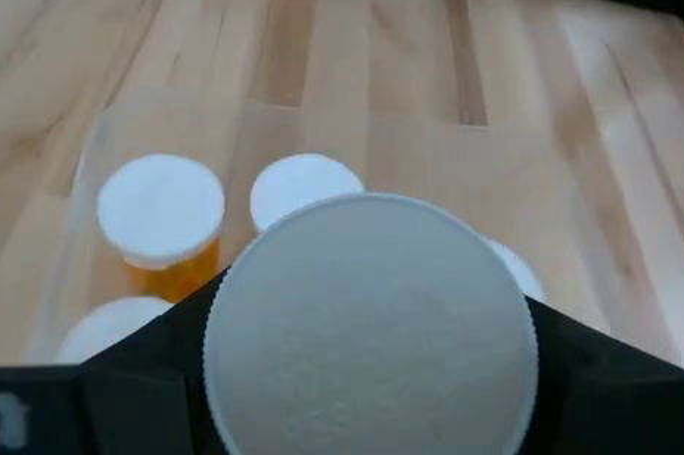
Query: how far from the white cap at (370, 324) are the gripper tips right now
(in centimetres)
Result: about 4.3 cm
